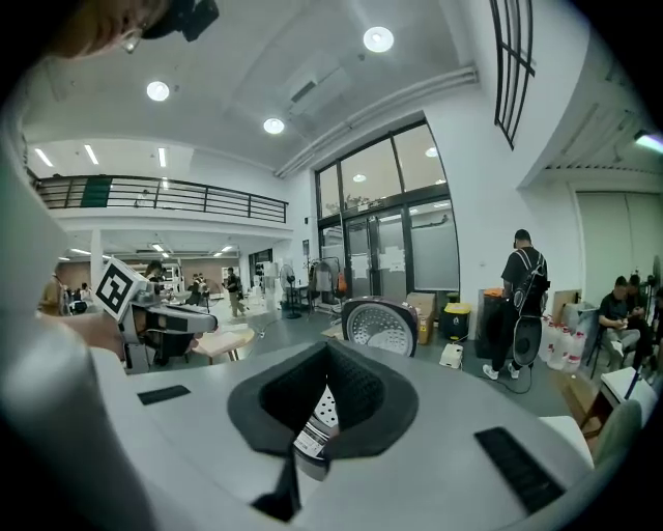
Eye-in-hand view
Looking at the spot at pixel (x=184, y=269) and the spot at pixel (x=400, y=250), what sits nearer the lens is the spot at pixel (x=400, y=250).
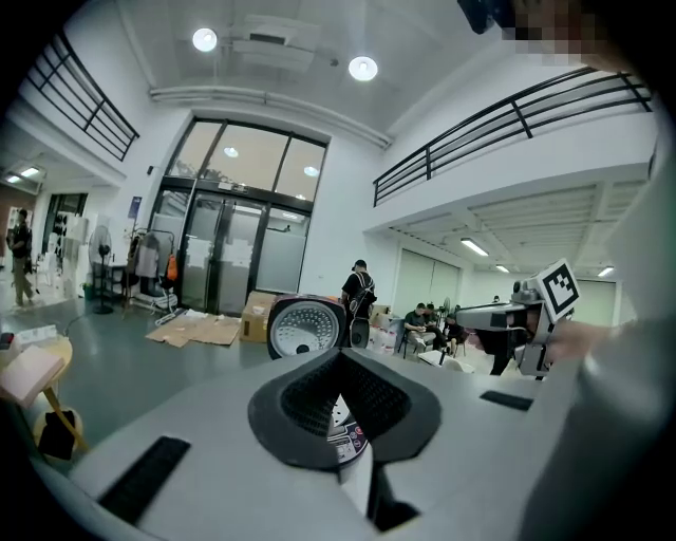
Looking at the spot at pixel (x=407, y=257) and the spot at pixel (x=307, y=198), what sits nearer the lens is the spot at pixel (x=307, y=198).
